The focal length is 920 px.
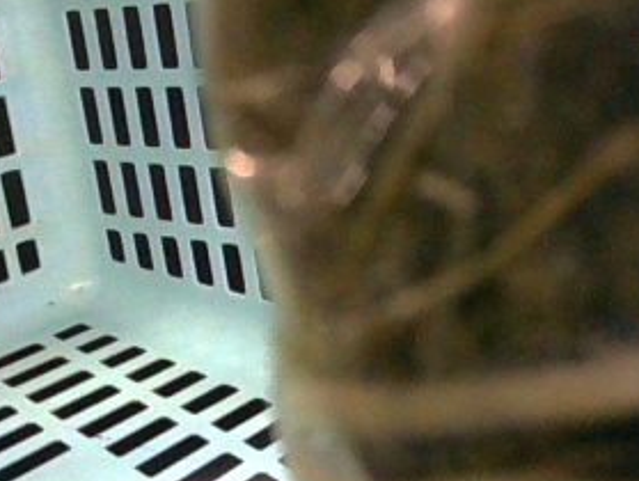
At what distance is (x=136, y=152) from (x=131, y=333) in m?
0.067

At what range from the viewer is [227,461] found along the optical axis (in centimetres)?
27.8

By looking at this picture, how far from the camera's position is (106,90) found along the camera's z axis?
1.105ft

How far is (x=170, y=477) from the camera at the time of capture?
0.896 feet

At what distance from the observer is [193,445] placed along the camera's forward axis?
287 millimetres

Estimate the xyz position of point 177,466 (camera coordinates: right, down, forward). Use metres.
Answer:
(-0.043, 0.069, 0.277)

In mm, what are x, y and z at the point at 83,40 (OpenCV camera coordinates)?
(-85, -73, 334)

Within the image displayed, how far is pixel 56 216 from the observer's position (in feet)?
1.194

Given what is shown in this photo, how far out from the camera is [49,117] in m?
0.352

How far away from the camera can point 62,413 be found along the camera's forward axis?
30.4cm

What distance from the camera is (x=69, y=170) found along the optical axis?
14.23 inches

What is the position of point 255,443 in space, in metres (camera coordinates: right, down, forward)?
(-0.020, 0.064, 0.286)

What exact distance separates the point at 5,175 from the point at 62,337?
0.216 ft

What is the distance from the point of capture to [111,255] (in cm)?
36.5
